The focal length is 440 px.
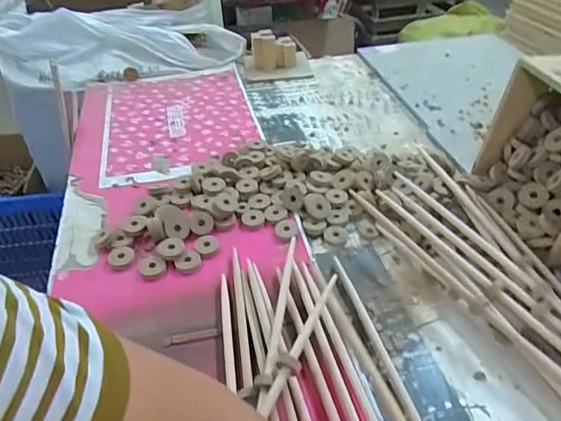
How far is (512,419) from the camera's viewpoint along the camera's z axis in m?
0.453

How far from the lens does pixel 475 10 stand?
2070 millimetres

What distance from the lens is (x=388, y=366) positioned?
19.54 inches

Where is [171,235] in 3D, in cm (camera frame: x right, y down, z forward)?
(-15.6, 3.6, 62.8)

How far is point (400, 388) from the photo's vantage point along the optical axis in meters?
0.479

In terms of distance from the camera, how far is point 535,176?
60.4 cm

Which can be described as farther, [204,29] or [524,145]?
[204,29]

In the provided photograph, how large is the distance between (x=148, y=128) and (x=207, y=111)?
0.131 m

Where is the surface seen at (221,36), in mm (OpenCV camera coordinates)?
(-145, -431, 1097)

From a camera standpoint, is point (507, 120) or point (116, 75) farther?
point (116, 75)

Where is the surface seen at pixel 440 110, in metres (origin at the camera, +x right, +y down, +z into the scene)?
(0.326, -0.204, 0.899)

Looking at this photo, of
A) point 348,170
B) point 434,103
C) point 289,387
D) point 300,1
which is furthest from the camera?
point 300,1

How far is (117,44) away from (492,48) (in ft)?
2.918

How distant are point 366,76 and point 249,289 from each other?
0.652m

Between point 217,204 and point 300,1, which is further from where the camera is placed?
point 300,1

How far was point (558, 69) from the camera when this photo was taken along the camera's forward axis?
0.549 m

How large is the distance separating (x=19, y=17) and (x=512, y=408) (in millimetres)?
1298

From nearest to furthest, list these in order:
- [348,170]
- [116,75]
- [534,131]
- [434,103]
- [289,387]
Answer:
[289,387] → [534,131] → [348,170] → [434,103] → [116,75]

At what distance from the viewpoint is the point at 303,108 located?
0.926m

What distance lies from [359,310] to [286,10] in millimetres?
2111

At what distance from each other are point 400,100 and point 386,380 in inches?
24.53

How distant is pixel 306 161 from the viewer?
28.54 inches

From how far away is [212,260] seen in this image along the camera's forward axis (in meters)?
0.606
